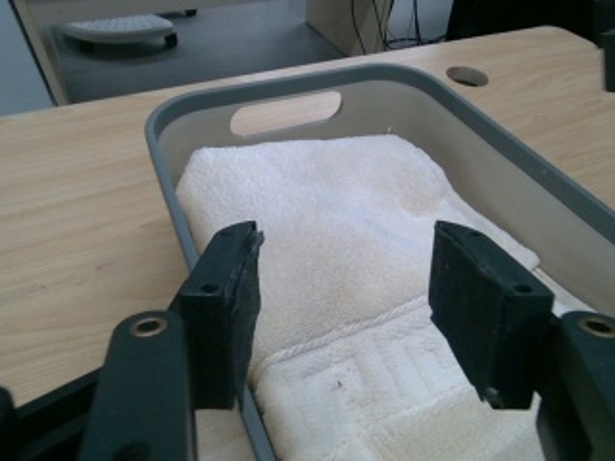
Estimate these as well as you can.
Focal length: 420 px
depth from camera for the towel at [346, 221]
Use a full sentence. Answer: The towel at [346, 221] sits 0.220 meters from the camera.
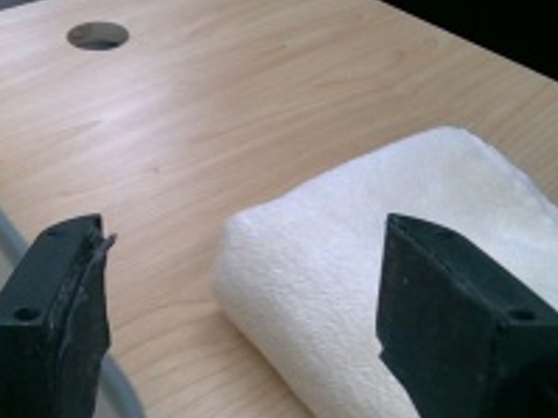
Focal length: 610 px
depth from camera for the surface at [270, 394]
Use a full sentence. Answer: The surface at [270, 394] sits 0.262 meters from the camera.
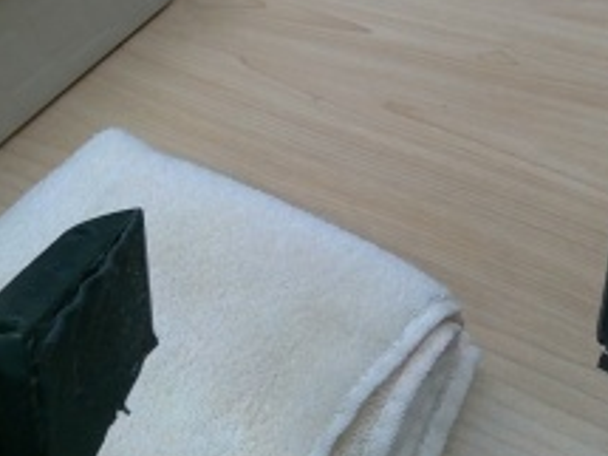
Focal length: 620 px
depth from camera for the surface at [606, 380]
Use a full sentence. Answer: The surface at [606, 380] sits 0.208 meters from the camera.
